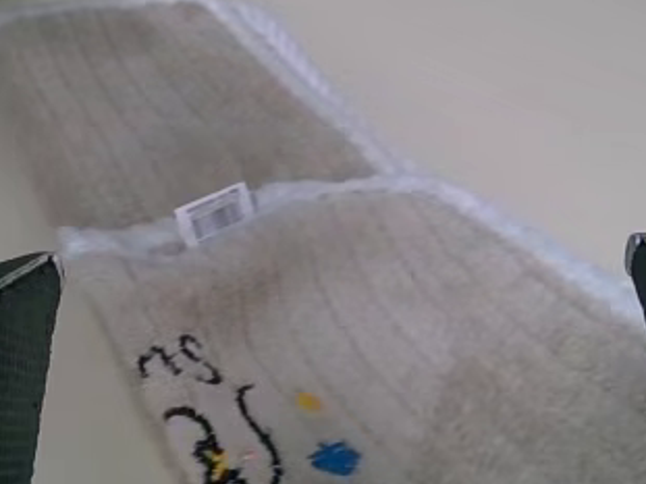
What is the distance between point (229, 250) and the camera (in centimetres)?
24.5

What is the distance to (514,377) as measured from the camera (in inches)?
8.48

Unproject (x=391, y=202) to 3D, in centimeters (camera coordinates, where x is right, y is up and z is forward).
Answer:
(2.2, 1.3, 26.6)

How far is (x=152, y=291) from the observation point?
23.4 cm

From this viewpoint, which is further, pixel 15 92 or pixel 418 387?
pixel 15 92

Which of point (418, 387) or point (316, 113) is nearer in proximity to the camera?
point (418, 387)

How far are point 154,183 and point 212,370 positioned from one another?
0.080 metres

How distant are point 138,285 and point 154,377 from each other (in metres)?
0.033

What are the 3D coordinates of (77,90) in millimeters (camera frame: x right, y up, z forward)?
(-95, 59, 312)

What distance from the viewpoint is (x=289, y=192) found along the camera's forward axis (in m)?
0.266

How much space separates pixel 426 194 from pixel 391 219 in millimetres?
19

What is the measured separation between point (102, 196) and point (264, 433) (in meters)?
0.104

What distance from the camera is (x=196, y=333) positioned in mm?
223

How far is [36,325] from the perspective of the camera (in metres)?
0.090

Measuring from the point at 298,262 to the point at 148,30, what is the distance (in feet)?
0.534

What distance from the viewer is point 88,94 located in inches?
12.17

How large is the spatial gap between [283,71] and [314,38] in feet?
0.110

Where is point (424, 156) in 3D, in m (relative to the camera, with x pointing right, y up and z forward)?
(0.035, 0.030, 0.288)

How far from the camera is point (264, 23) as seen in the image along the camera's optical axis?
362 mm

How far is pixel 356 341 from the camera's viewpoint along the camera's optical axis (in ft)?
0.730
